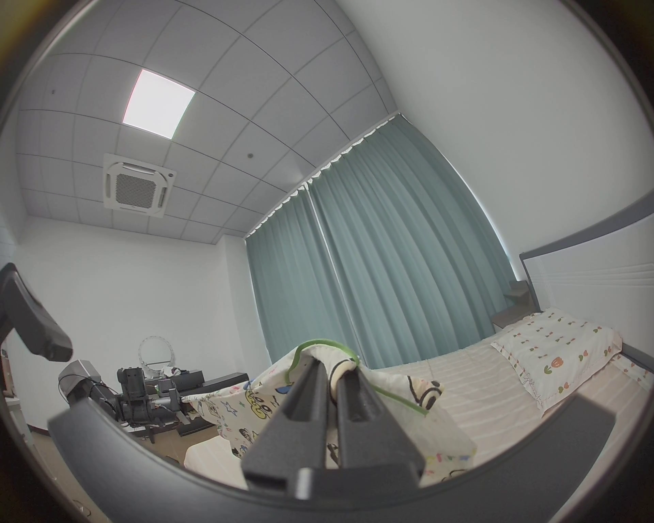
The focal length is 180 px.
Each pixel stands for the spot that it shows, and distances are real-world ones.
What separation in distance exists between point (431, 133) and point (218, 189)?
260.7 centimetres

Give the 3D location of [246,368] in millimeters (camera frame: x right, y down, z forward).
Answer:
(-1183, 1588, 2226)

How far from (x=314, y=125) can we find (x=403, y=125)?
3.491 feet

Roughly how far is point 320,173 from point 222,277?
7.665ft

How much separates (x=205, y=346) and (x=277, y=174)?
277.0 cm

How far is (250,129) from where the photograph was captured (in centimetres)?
149.7

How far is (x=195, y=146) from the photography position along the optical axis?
1386mm

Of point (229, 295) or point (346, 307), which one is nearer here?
point (346, 307)

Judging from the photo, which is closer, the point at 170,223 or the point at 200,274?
the point at 170,223

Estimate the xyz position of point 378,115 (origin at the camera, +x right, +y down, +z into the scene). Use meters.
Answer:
(0.647, -1.805, 1.751)

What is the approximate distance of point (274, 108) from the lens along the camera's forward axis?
4.513 ft

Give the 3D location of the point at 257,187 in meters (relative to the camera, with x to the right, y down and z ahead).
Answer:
(-0.985, -1.054, 2.294)

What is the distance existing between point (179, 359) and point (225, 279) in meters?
1.446

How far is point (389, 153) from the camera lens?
178.9 cm

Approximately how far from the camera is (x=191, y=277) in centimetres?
252.1

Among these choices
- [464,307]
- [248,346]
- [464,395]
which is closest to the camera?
[464,395]

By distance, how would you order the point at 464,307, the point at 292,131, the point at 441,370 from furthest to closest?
the point at 292,131 > the point at 464,307 > the point at 441,370

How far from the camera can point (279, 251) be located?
2.670 m

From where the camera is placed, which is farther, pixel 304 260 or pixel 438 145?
pixel 304 260

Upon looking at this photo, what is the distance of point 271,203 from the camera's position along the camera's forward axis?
2725 millimetres

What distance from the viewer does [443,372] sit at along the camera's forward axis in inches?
33.44

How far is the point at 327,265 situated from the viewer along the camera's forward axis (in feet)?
7.019

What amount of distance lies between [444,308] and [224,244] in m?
3.325
